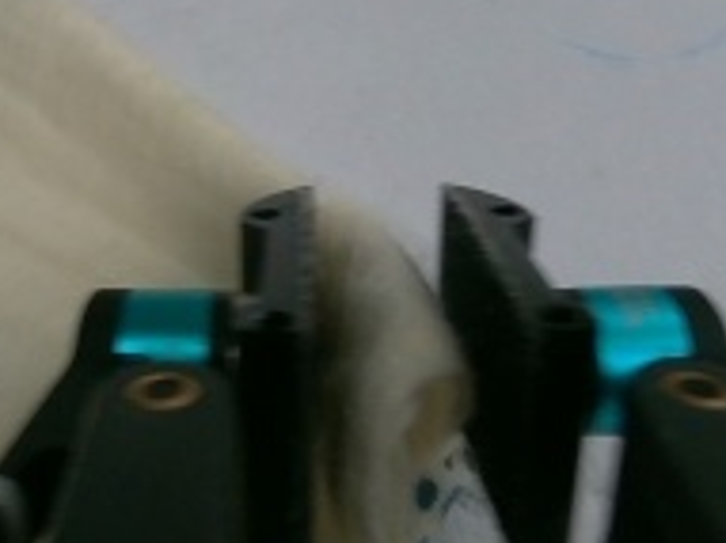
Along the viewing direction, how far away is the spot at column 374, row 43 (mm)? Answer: around 144 millimetres
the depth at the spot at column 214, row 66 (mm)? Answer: around 132 millimetres
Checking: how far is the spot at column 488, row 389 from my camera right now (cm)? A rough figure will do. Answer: around 8 centimetres
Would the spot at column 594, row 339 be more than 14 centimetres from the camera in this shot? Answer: no
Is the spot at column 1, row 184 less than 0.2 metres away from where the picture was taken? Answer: yes
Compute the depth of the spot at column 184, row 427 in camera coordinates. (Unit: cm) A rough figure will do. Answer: around 6 centimetres
